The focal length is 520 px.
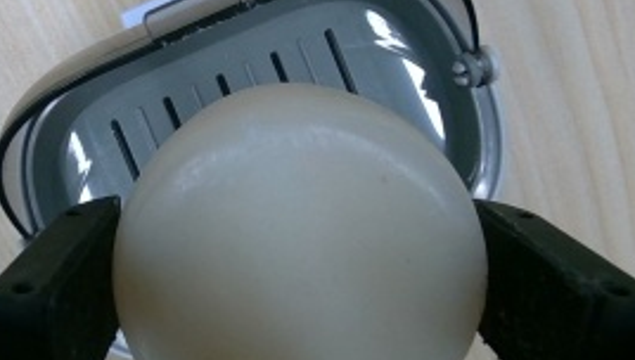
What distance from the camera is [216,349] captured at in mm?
76

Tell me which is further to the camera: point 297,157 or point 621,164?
point 621,164

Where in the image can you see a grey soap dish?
(422, 67)

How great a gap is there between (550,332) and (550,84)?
141mm

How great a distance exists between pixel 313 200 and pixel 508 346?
0.138ft

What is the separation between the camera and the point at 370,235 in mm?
76

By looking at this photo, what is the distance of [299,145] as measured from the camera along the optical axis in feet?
0.237

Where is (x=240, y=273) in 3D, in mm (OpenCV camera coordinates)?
(-11, 14, 74)

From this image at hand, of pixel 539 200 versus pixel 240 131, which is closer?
pixel 240 131

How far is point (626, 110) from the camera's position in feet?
0.674

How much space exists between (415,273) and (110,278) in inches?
1.92

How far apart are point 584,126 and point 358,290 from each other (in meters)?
0.160

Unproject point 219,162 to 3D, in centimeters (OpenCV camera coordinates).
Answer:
(-1.4, -0.2, 7.1)

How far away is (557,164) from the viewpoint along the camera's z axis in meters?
0.205

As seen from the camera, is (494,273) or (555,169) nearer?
(494,273)

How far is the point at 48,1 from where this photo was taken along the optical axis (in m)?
0.156

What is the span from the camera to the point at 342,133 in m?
0.074

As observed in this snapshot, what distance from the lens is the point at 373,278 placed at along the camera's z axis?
3.02 inches
